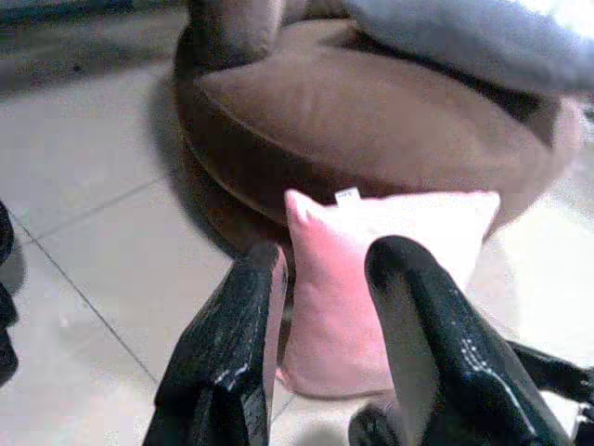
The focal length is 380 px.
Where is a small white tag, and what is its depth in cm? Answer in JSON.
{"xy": [349, 195], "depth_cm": 49.3}
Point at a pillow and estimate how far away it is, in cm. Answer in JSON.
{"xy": [335, 358], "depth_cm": 53.3}
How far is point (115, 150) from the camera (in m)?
0.948
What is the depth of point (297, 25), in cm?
77.9
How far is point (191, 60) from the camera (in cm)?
60.3
